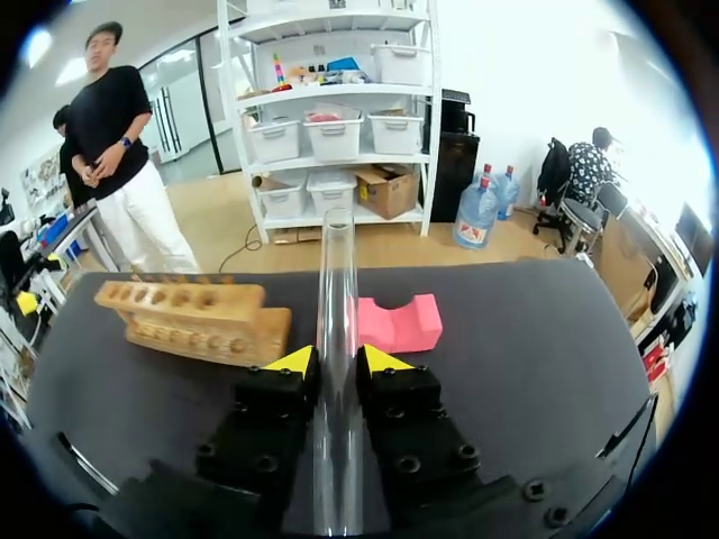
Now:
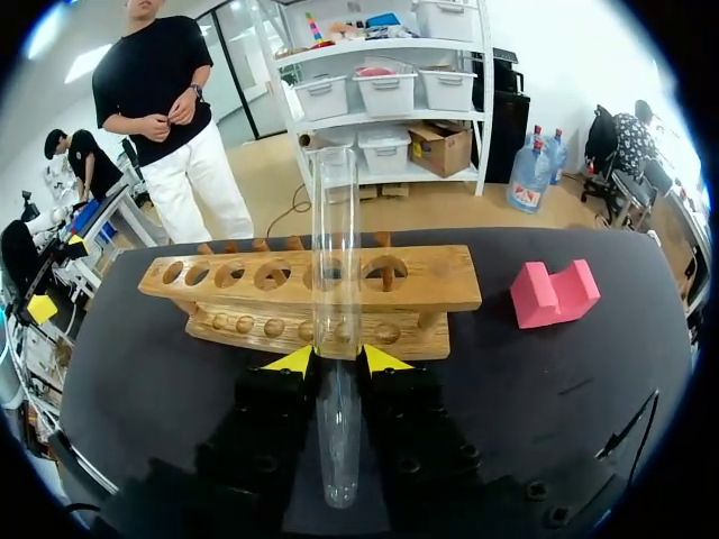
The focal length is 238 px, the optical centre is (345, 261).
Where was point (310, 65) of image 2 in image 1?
[269, 108]
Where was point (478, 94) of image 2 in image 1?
[424, 137]
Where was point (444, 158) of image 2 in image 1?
[387, 201]
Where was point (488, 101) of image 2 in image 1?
[434, 144]
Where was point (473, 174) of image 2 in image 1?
[418, 215]
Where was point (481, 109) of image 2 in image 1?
[427, 151]
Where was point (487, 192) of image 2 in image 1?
[432, 232]
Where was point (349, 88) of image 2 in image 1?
[302, 132]
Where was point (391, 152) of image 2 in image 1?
[337, 195]
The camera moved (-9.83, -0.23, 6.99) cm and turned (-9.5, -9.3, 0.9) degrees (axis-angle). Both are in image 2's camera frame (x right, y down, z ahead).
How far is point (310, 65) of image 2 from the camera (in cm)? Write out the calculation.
Match in image 1: (269, 108)
Lens distortion: too large to triangulate
Estimated depth ≈ 120.7 cm
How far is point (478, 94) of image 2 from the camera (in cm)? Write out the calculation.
Match in image 1: (424, 137)
Lens distortion: too large to triangulate
Estimated depth ≈ 100.8 cm
